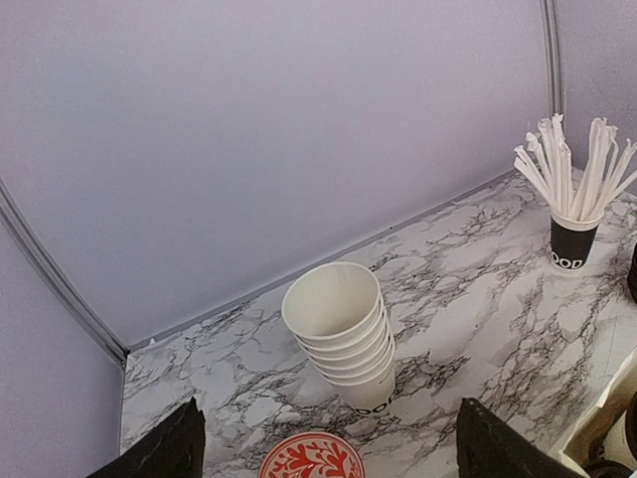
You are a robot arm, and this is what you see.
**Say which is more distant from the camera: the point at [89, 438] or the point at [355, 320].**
point at [89, 438]

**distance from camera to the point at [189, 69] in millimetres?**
454

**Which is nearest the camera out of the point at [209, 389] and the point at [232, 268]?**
point at [209, 389]

